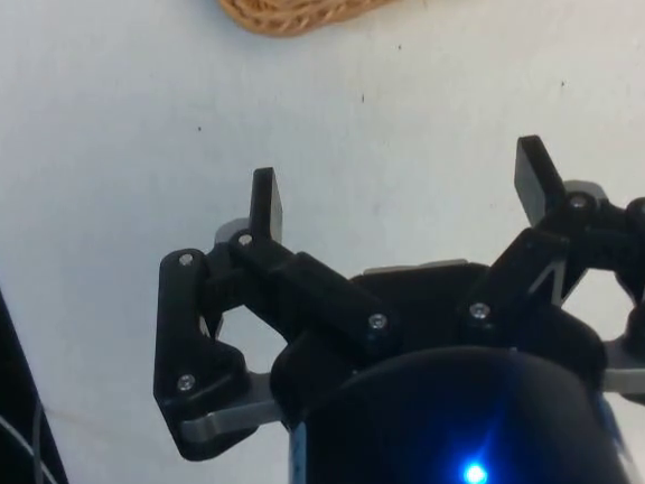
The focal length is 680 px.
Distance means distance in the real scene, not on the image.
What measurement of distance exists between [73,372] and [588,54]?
1.585 feet

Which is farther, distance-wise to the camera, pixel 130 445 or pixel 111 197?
pixel 130 445

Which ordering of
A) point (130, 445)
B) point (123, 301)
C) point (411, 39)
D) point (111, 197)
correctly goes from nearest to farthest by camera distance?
point (411, 39) < point (111, 197) < point (123, 301) < point (130, 445)

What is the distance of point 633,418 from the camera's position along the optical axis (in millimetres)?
602

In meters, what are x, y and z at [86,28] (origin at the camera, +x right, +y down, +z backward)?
(-0.149, -0.135, -0.435)

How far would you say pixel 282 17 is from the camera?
371mm

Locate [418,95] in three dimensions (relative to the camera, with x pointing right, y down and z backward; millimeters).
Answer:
(62, -95, -448)

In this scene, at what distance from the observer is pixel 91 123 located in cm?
47.1

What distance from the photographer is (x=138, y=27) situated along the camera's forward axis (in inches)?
17.06

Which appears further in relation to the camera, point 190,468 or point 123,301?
point 190,468

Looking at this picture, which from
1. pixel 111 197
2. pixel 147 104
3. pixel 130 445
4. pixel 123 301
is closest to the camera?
pixel 147 104

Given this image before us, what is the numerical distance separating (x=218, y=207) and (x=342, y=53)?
146mm

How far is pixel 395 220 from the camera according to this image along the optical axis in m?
0.501

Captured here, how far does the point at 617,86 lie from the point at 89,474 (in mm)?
589

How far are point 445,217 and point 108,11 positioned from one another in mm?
265

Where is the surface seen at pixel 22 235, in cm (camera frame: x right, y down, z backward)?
(-23.1, -0.5, -52.5)

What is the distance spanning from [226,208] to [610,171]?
0.886 feet

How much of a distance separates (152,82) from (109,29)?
0.041 meters

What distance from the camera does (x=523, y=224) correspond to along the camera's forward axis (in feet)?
1.638

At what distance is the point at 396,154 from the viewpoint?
1.548 ft

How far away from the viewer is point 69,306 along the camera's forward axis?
1.844 feet

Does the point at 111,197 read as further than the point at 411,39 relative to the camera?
Yes

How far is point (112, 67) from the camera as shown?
44.8cm
